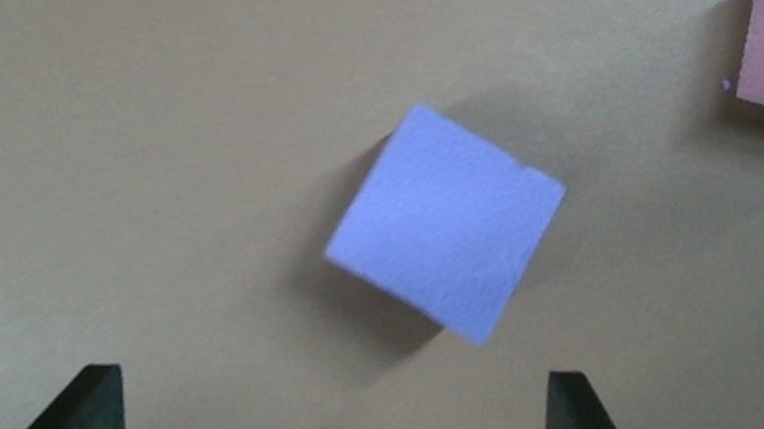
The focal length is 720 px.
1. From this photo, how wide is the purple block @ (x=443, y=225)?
60 millimeters.
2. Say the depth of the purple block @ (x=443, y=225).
236 millimeters.
